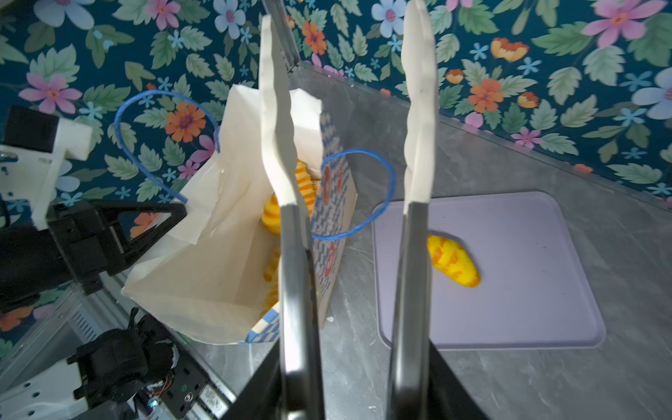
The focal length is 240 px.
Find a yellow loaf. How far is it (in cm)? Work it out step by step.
Position in the image: (451, 260)
Opposite edges: (443, 273), (462, 247)
Span in pixels = √((462 - 443)² + (273 - 247)²) = 32 px
Physical span ≈ 5.7 cm
Distance from the camera = focal length × physical span / span in pixels = 240 × 5.7 / 32 = 42.8 cm
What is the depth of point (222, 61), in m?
0.626
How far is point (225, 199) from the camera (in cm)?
35.5
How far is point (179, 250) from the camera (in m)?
0.293
